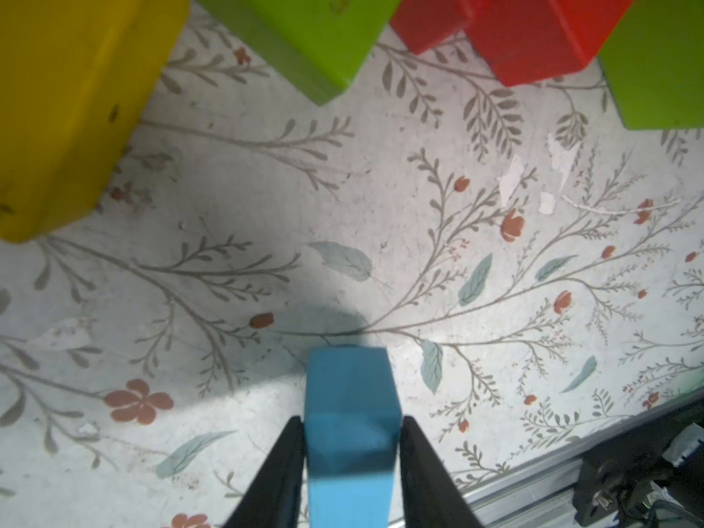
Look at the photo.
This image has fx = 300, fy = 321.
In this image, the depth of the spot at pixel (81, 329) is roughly 3 in.
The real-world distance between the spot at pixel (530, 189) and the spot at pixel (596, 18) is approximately 2 in.
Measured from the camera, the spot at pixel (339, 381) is 4 in away.
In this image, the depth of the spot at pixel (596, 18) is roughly 3 in.
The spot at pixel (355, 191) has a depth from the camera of 4 in.
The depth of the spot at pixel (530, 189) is 5 in.
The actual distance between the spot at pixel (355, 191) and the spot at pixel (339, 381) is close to 2 in.
